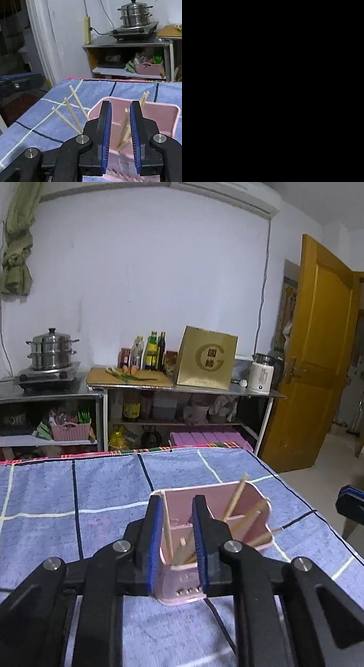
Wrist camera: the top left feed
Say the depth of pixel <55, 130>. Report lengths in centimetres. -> 48.4 cm
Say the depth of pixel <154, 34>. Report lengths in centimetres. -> 120.3 cm
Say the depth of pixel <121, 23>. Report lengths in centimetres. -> 163.1 cm
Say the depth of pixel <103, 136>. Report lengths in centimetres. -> 8.4 cm
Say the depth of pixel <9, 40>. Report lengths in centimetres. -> 304.3 cm
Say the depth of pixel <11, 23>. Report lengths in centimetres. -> 285.1 cm
